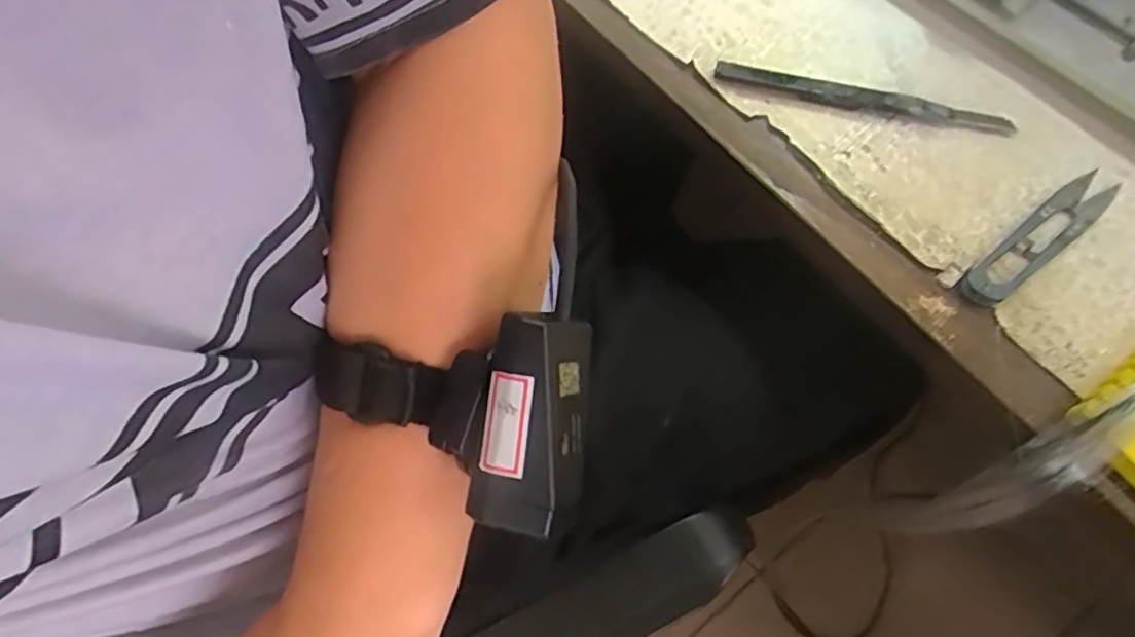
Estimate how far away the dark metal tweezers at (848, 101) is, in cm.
35.5
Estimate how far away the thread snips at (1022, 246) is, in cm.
32.1
